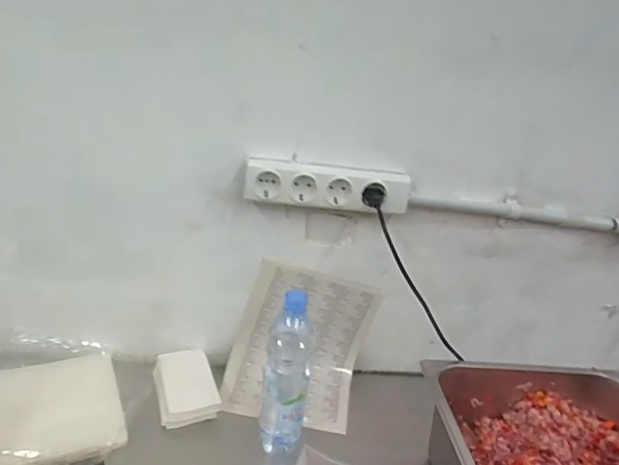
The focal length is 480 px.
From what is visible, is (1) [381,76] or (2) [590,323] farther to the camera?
(2) [590,323]

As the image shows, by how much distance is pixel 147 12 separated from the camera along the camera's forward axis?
72.5 centimetres

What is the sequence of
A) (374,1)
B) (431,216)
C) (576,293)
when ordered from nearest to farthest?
(374,1), (431,216), (576,293)

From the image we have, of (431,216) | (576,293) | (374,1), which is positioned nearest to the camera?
(374,1)

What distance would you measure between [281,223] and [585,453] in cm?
54.2

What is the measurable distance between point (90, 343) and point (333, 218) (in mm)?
453

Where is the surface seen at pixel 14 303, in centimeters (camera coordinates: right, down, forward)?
(-46.6, 11.1, 76.0)

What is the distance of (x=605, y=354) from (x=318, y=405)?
0.54 meters

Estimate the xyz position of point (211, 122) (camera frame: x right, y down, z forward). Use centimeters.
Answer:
(-16.2, -18.2, 79.5)

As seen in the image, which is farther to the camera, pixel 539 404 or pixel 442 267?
pixel 442 267

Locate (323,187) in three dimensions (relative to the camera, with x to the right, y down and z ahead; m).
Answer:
(0.019, -0.062, 0.663)

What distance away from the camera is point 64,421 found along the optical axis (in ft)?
2.25

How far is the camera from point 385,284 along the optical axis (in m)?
0.79

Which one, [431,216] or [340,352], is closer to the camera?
[431,216]

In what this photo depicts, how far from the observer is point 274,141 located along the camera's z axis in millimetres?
803

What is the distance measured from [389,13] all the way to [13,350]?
0.77 metres

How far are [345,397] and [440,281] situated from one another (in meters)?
0.25

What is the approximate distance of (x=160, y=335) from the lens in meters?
0.82

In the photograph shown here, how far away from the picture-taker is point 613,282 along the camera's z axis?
81.0cm

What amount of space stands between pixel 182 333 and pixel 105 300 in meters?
0.14

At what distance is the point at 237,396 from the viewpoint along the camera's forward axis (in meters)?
0.78

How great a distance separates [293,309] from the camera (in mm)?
628

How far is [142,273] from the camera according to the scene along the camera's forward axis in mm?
816
